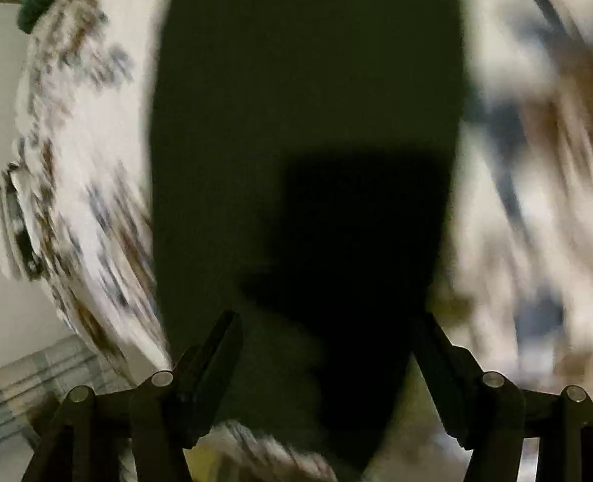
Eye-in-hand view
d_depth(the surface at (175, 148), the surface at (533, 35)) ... 10 cm
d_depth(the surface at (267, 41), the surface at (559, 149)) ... 5 cm
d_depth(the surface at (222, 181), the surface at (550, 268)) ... 7 cm
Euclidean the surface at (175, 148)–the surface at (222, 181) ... 5 cm
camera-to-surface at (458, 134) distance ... 10 cm
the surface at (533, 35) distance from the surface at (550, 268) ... 10 cm
